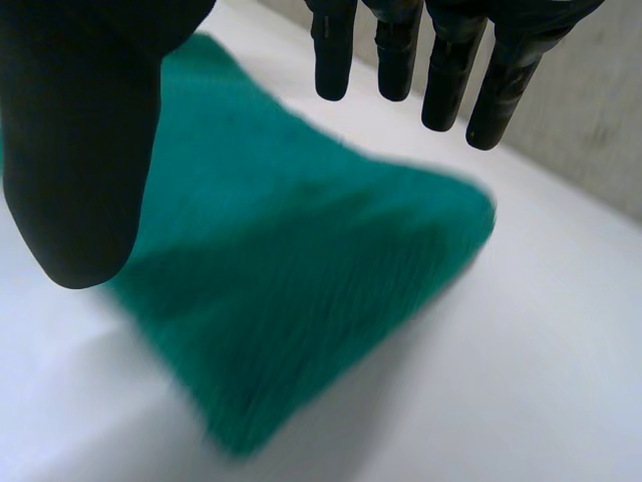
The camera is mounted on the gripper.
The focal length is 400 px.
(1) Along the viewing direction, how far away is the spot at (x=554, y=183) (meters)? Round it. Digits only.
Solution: 0.54
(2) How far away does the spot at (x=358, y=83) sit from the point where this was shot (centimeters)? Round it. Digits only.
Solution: 61
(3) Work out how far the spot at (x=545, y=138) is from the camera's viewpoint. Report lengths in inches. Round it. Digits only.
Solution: 22
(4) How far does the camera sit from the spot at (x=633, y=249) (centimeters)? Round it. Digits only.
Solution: 45
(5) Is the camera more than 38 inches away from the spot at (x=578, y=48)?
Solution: No
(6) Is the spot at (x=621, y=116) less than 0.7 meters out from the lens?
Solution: Yes
